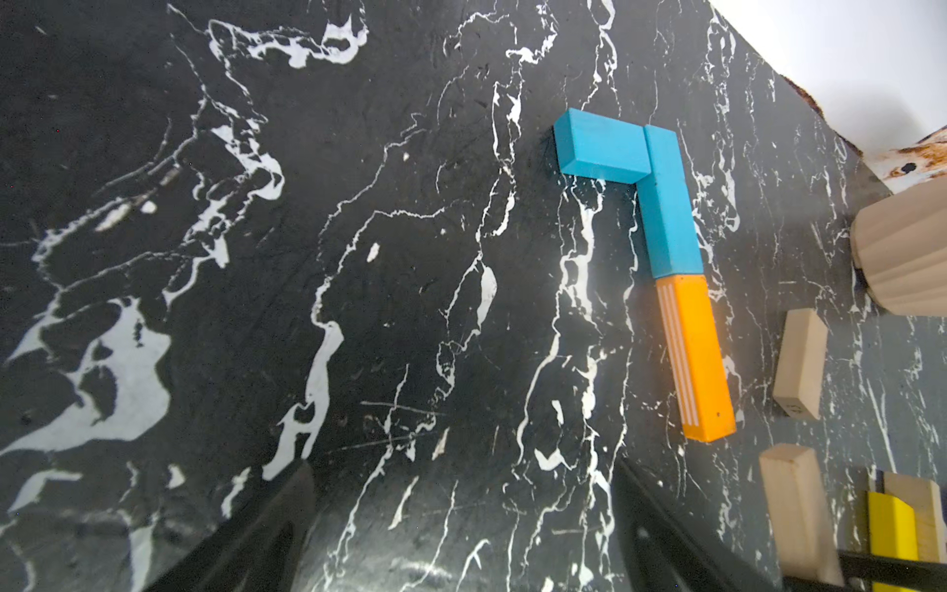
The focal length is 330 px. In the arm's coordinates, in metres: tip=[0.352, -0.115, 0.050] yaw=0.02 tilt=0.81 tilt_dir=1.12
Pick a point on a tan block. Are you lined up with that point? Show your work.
Tan block: at (797, 389)
Spot straight below the gripper: (419, 447)
Gap right in the image ~ 0.258 m
Gap up in the image ~ 0.016 m
Image right, in the arm's axes = (cos(yaw), sin(yaw)) = (cos(0.02), sin(0.02)) = (1.000, 0.020)
Image up, in the arm's axes = (-sin(yaw), cos(yaw)) = (-0.020, 1.000)
Move = gap right * image right + gap up * image up = 0.258 * (1.000, 0.020) + 0.016 * (-0.020, 1.000) = (0.258, 0.021) m
Target = tip + move = (0.352, -0.115) + (0.258, 0.021) = (0.610, -0.094) m
Length of the move = sqrt(0.258**2 + 0.021**2) = 0.259 m
Lined up (within 0.02 m)? 0.259 >= 0.02, so no
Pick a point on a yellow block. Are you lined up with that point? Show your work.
Yellow block: at (708, 420)
Spot straight below the gripper: (419, 447)
Gap right in the image ~ 0.159 m
Gap up in the image ~ 0.003 m
Image right, in the arm's axes = (cos(yaw), sin(yaw)) = (cos(0.02), sin(0.02)) = (1.000, 0.020)
Image up, in the arm's axes = (-sin(yaw), cos(yaw)) = (-0.020, 1.000)
Move = gap right * image right + gap up * image up = 0.159 * (1.000, 0.020) + 0.003 * (-0.020, 1.000) = (0.159, 0.006) m
Target = tip + move = (0.352, -0.115) + (0.159, 0.006) = (0.511, -0.109) m
Length of the move = sqrt(0.159**2 + 0.006**2) = 0.159 m
Lined up (within 0.02 m)? 0.159 >= 0.02, so no
